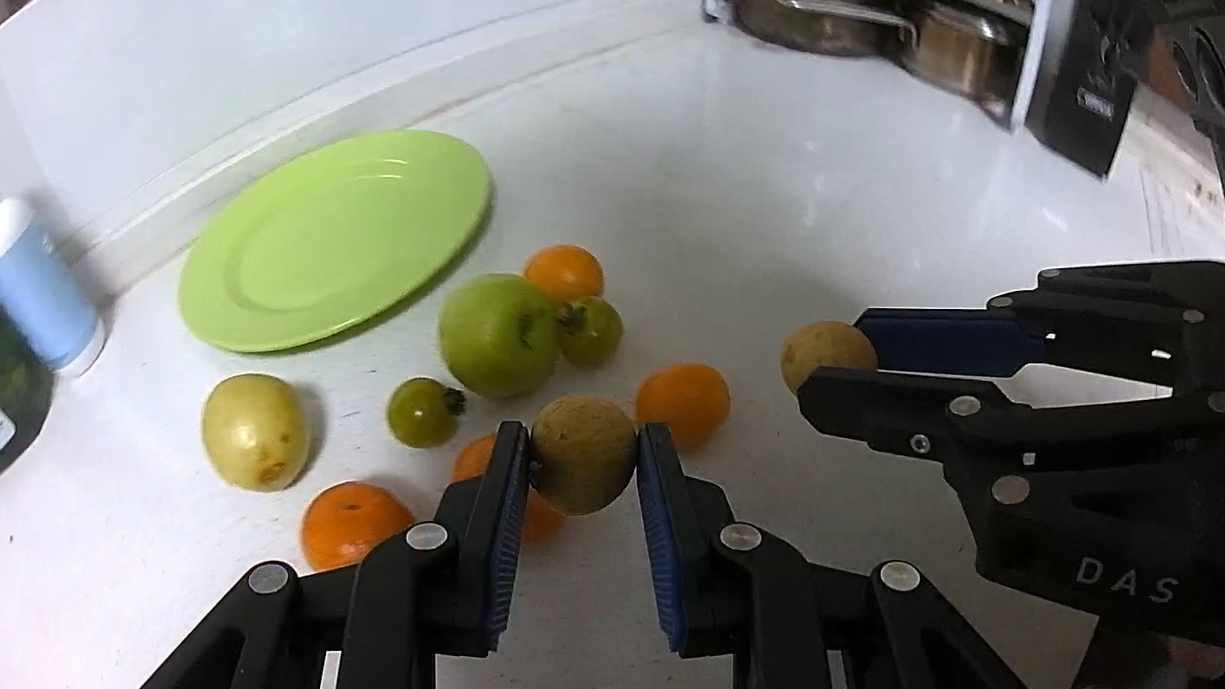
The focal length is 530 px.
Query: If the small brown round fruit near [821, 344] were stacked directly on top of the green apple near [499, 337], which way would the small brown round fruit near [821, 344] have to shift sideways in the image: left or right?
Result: Left.
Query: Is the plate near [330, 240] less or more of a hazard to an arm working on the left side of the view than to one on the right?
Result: More.
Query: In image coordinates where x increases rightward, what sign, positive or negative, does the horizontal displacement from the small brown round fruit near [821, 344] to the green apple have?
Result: Negative.
